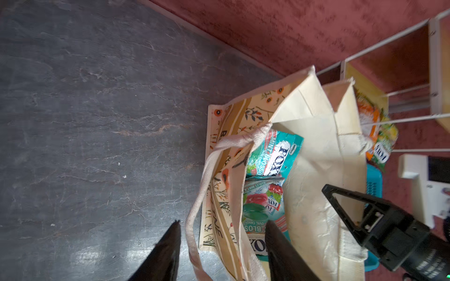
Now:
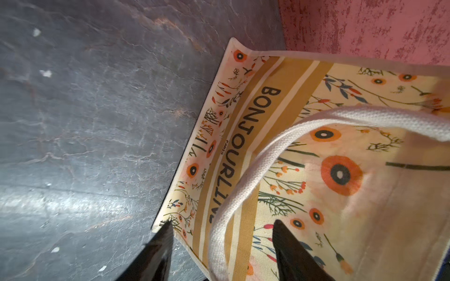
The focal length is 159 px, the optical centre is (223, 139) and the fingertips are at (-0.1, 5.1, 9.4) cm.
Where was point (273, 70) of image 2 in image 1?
[227, 116]
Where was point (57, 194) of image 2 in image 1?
[140, 228]
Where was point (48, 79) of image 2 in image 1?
[126, 178]
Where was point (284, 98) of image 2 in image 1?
[229, 135]
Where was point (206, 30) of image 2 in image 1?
[189, 114]
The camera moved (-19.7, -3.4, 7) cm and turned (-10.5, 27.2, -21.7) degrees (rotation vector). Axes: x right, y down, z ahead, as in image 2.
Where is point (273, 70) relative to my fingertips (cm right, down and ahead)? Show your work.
Same point in image 1: (227, 116)
Lens distortion: small
With the camera's turn undone = (227, 116) rotated by (10.5, -27.2, 21.7) degrees = (163, 69)
Shift in x = 163 - 273 = -110 px
Pixels from centre = 163 - 223 = -60 px
Depth = (focal length * move right - pixels from centre * move ahead) / shift = (159 * (-19.7) - (-60) * 7) / (-110) = (-3132.3 - (-420)) / (-110) = -2712.3 / (-110) = 24.7 cm
Right of the camera ~ 7.8 cm
Down from the camera ~ -10.0 cm
From the fingertips = (right, down, depth) - fingertips = (7.8, -10.0, 24.7) - (-0.1, 5.1, 9.4) = (7.9, -15.1, 15.3) cm
Between the fingers? no
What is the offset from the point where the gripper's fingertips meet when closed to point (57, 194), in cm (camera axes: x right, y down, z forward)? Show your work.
Same point in image 1: (140, 228)
Lens distortion: small
With the camera's turn undone = (140, 228) rotated by (10.5, -27.2, 21.7) degrees = (-28, 160)
Shift in x = -28 - 57 = -85 px
Pixels from centre = -28 - 223 = -251 px
Depth = (focal length * move right - pixels from centre * move ahead) / shift = (159 * (-19.7) - (-251) * 7) / (-85) = (-3132.3 - (-1757)) / (-85) = -1375.3 / (-85) = 16.2 cm
Right of the camera ~ -17.0 cm
Down from the camera ~ 5.3 cm
From the fingertips = (right, down, depth) - fingertips = (-17.0, 5.3, 16.2) - (-0.1, 5.1, 9.4) = (-16.9, 0.2, 6.8) cm
Between the fingers? no
